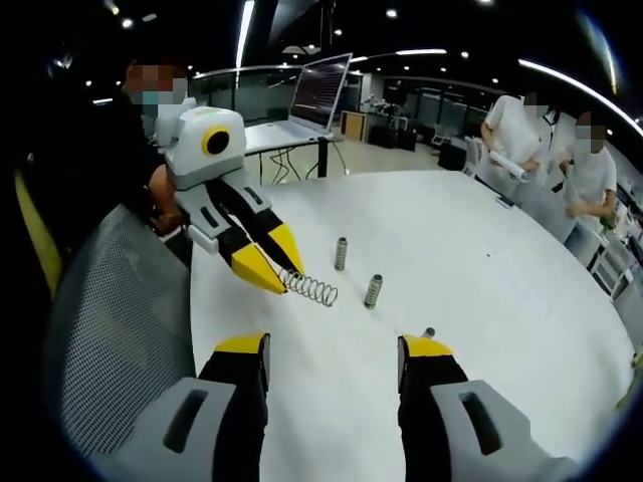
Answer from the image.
What's the range from the camera to point 287,95?
=> Its depth is about 4.48 m.
Point 302,76 — depth?
=> Close to 0.60 m.
Depth reading at point 374,357?
=> Maybe 0.23 m.
Point 396,136: less than 3.2 m from camera?
=> nope
Please identify which of point 389,144 and point 223,163 is nearest the camera.
=> Point 223,163, by the look of it.
At what distance from the camera does point 405,98 appear?
=> 4.33 m.
